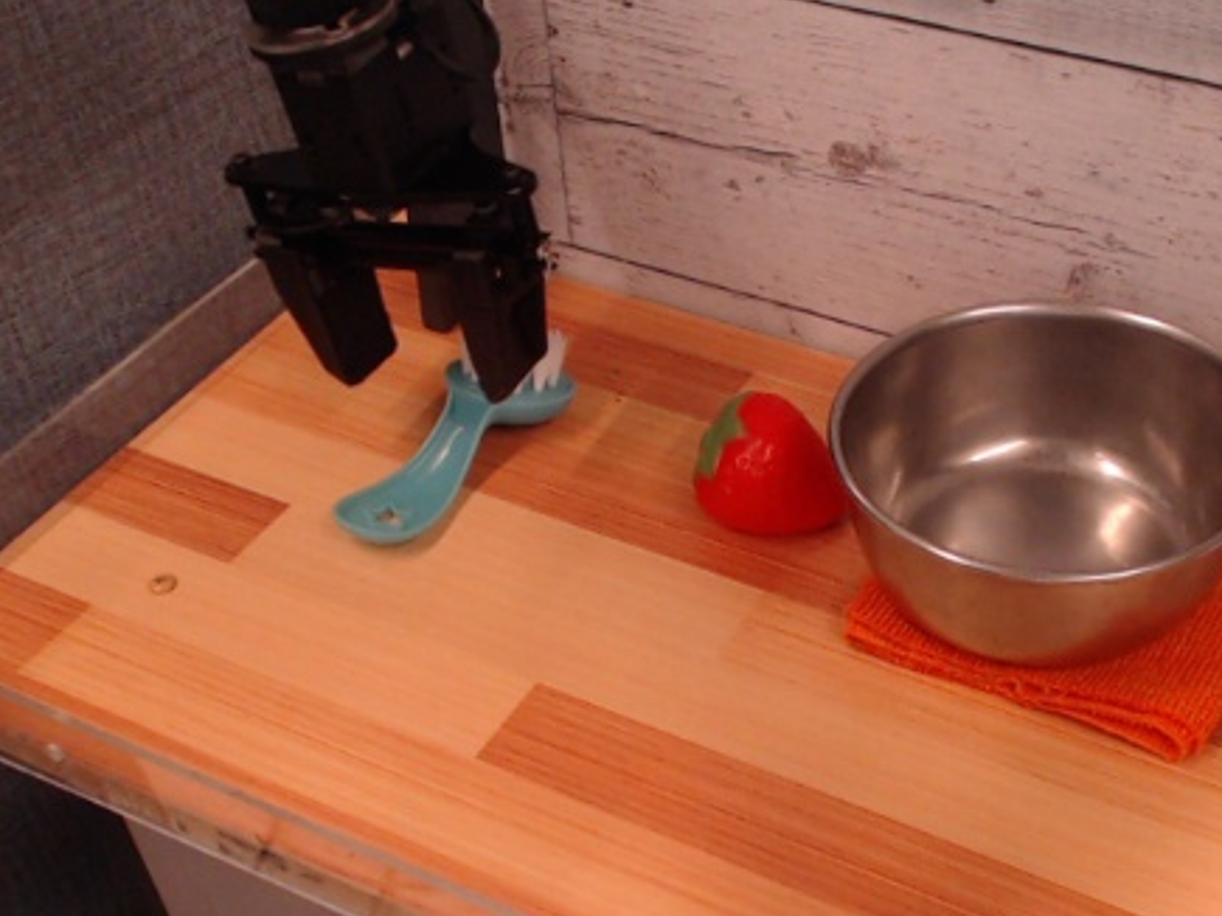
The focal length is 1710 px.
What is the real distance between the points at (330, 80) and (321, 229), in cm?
6.0
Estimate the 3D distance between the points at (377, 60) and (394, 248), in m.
0.056
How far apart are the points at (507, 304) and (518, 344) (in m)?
0.026
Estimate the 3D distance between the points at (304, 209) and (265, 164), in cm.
1.6
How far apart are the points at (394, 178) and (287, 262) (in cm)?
5.1
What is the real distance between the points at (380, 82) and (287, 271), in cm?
7.1
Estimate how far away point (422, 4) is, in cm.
46.0
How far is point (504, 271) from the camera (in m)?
0.471
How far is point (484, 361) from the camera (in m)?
0.489
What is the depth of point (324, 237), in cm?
49.2
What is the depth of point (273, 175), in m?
0.483
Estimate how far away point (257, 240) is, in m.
0.491
